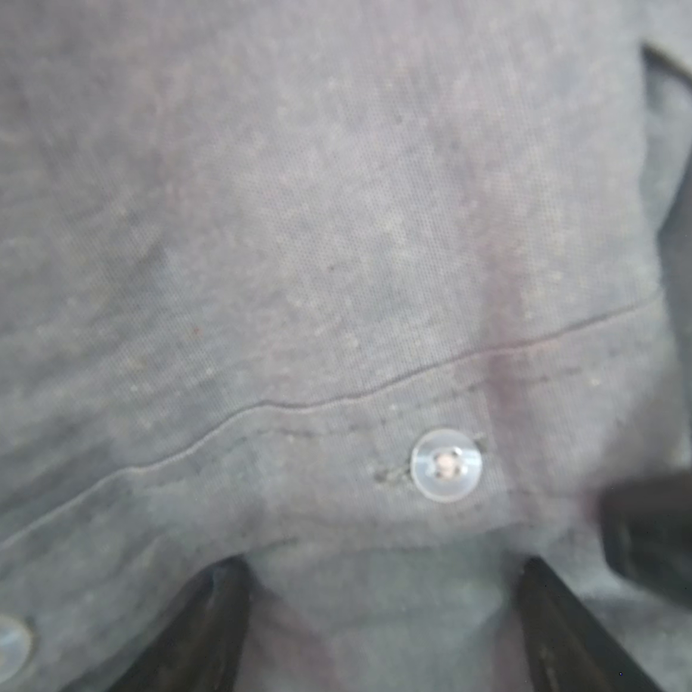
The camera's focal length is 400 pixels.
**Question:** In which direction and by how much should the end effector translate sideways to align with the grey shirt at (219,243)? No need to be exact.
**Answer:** I'd say 3 cm to the left.

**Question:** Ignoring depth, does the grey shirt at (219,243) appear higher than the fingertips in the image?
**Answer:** Yes.

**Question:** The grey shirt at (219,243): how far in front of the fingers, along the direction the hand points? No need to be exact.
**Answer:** 1 cm along the approach axis.

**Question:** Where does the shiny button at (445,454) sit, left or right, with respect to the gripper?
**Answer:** Easy: right.

